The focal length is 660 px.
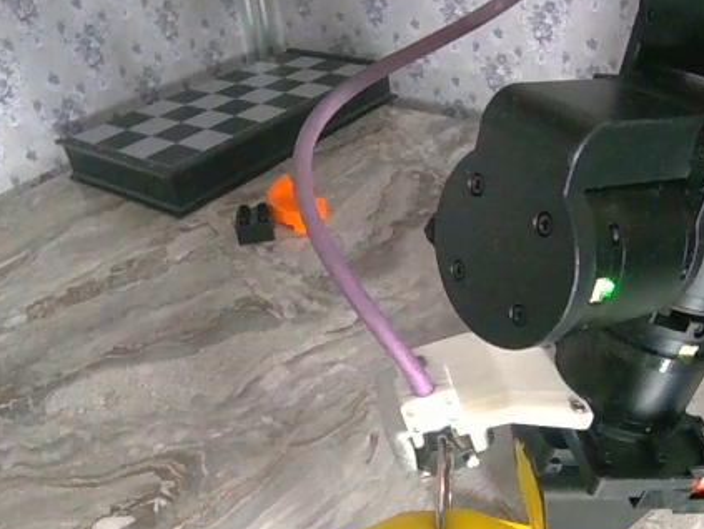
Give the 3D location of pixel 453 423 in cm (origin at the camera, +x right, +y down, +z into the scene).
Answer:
(3.6, 5.7, 22.8)

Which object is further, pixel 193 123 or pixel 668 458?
pixel 193 123

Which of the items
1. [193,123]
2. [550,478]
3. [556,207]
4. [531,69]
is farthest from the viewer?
[531,69]

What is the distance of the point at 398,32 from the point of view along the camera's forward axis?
34.15 inches

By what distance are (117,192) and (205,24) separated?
1.119 ft

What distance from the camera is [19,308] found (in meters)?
0.542

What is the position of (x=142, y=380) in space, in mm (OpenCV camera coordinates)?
(-140, 79, 455)

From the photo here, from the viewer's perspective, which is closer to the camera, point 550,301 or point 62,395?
point 550,301

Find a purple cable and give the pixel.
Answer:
[328, 247]

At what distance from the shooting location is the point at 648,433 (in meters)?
0.237

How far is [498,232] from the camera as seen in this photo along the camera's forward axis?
0.175m

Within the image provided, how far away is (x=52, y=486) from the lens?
0.388 m

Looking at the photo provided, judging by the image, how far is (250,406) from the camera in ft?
1.387

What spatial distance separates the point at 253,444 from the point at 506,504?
15.4 centimetres

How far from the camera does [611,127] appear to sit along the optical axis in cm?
14.9

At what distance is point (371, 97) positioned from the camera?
816mm

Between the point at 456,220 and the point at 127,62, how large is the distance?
0.743 meters

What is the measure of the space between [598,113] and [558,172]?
18 mm
